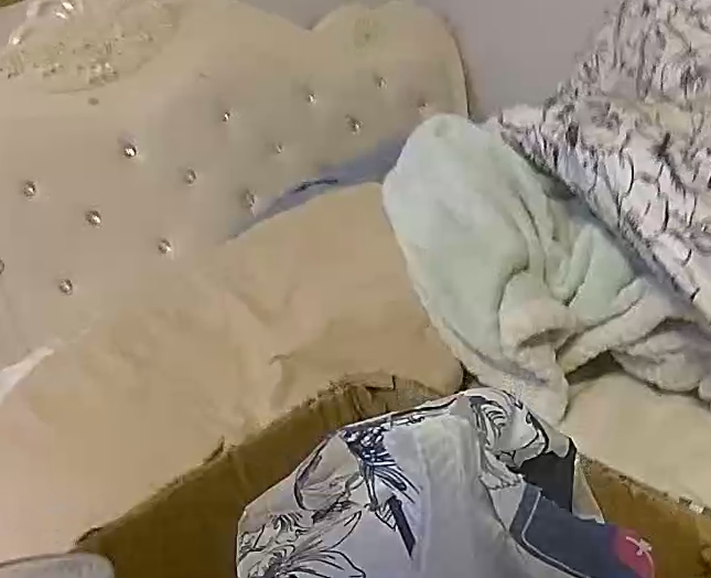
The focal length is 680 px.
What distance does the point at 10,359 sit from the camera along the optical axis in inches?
38.86

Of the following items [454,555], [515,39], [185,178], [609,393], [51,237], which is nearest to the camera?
[454,555]

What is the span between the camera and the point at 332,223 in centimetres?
66.6

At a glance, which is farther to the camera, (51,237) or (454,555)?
(51,237)

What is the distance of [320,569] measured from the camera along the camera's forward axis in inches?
3.86

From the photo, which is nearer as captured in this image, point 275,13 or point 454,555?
point 454,555

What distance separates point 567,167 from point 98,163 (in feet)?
2.674

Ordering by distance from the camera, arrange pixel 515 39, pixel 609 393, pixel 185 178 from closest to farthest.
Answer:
pixel 609 393 < pixel 185 178 < pixel 515 39

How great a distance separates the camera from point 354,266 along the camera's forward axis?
59.6 cm

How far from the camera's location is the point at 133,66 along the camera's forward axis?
1116 millimetres

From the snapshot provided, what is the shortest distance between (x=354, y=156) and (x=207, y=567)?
113.4 centimetres

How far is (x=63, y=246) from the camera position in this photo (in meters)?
1.040

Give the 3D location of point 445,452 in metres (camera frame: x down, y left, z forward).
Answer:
(0.024, -0.013, 0.097)

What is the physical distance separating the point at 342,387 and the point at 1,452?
33.4 cm

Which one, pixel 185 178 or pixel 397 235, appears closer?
pixel 397 235

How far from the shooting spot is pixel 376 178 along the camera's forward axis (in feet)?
3.910

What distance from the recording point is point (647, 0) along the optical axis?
0.694 metres

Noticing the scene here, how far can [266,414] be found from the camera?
0.465 metres

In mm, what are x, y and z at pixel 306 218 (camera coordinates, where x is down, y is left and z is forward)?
(-72, 50, 694)

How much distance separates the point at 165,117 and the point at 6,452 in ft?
2.543

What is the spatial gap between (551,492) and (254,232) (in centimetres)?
62.3

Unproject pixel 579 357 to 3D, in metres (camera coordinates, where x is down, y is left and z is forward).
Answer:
(0.054, -0.186, 0.547)
